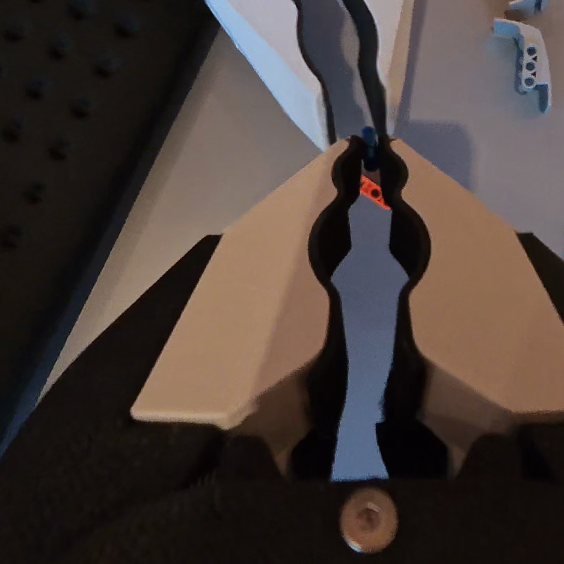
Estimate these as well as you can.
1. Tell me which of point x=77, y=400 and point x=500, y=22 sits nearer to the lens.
point x=77, y=400
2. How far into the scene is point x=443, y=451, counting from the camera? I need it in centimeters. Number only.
25.0
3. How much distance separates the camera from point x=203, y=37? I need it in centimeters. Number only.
24.2
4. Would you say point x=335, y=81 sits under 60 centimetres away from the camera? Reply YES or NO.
YES
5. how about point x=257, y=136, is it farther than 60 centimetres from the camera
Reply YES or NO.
NO
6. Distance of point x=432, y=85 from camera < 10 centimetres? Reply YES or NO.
NO
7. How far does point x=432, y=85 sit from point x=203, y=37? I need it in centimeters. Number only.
12.4
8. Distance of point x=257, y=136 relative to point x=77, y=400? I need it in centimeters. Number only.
19.7
